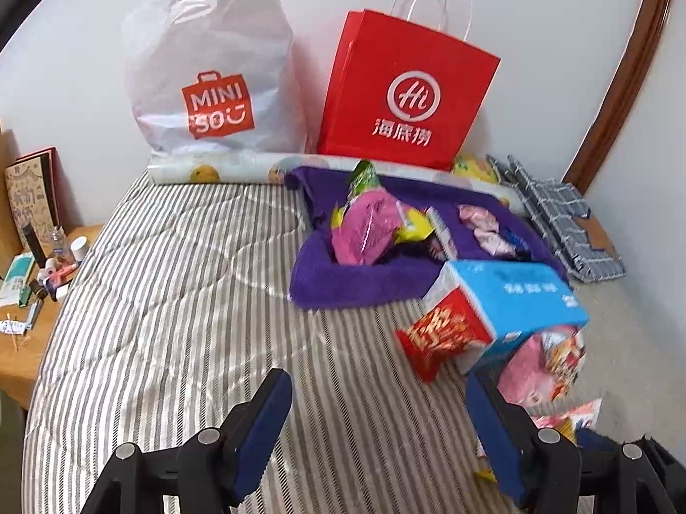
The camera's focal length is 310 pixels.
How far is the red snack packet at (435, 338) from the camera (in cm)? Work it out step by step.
Real span ~ 6.6 cm
Edge pixels: (407, 358), (475, 313)
Span in the image = sqrt((475 - 407)**2 + (358 - 313)**2) = 82 px
Depth = focal length * real span / span in the image = 310 * 6.6 / 82 = 25.0 cm
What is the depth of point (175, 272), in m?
0.242
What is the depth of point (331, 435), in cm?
18.5
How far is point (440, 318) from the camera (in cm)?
23.8
